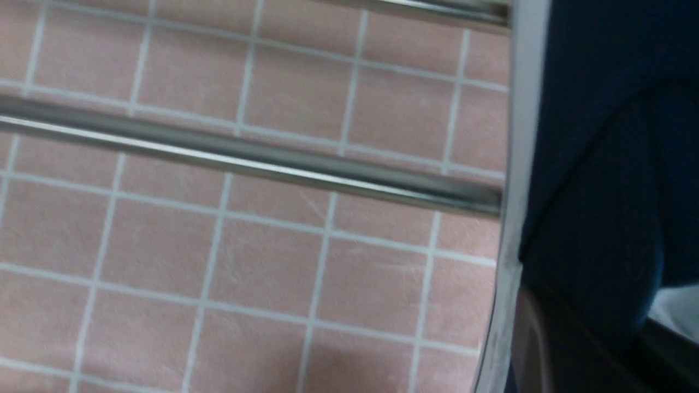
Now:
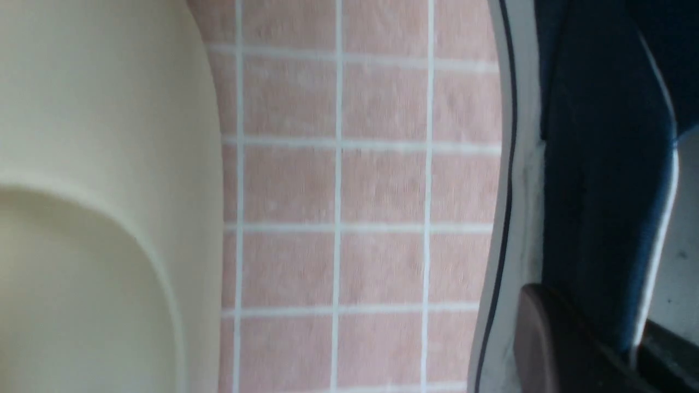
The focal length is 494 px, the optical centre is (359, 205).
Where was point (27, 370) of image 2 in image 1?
out of view
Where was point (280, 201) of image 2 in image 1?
out of view
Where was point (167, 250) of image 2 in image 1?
out of view
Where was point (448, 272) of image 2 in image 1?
out of view
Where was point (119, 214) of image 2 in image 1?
out of view
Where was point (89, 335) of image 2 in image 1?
out of view
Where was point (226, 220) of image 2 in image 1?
out of view
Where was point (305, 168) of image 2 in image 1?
out of view
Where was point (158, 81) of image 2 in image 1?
out of view
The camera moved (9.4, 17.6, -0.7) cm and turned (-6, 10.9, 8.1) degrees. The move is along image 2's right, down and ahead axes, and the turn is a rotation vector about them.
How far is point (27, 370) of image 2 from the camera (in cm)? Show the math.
Match in image 1: out of view, so can't triangulate
Depth by eye ≈ 20.3 cm
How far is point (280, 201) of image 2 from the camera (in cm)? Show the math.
Match in image 1: out of view, so can't triangulate
Depth by eye ≈ 24.5 cm
